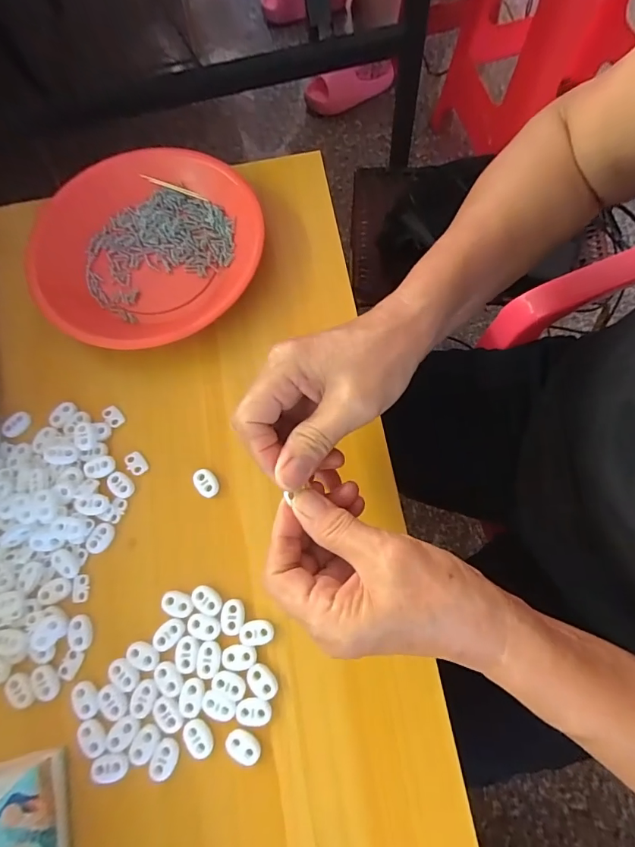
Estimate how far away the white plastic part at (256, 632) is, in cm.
29.0
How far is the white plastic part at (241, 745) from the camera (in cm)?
27.2
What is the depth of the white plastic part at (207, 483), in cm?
32.3
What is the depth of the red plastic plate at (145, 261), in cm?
37.3
